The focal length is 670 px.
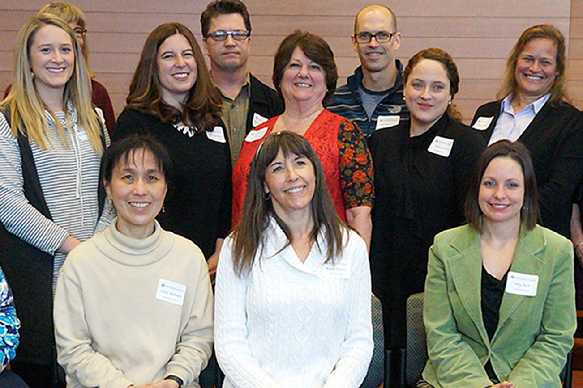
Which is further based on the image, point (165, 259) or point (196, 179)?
point (196, 179)

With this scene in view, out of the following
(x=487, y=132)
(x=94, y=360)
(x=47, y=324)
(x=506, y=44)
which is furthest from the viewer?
(x=506, y=44)

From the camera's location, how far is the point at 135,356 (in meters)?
2.25

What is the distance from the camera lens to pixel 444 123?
2.84 meters

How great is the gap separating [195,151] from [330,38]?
7.50 ft

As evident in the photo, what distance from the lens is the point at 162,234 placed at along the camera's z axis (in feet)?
7.86

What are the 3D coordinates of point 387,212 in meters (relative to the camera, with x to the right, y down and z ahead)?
(0.41, 0.08, 2.86)

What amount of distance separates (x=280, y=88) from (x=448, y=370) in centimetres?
133

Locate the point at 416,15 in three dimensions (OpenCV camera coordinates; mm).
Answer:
(885, -1266, 4730)

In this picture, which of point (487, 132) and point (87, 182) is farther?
point (487, 132)

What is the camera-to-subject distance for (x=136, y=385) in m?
2.22

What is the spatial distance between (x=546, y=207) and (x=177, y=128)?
163 cm

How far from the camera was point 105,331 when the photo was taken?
88.8 inches

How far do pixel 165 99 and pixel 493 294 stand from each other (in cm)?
156

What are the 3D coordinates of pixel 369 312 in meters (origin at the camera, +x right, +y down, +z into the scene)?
(0.27, 0.41, 2.29)

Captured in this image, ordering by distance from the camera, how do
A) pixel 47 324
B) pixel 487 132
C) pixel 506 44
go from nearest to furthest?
pixel 47 324 < pixel 487 132 < pixel 506 44

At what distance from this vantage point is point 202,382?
7.93 feet

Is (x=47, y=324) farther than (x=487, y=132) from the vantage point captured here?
No

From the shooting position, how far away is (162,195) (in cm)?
239

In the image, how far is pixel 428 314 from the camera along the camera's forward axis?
7.86 ft

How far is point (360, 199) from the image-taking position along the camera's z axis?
267 centimetres

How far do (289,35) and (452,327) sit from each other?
1349 mm

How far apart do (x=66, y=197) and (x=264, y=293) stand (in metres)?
0.95
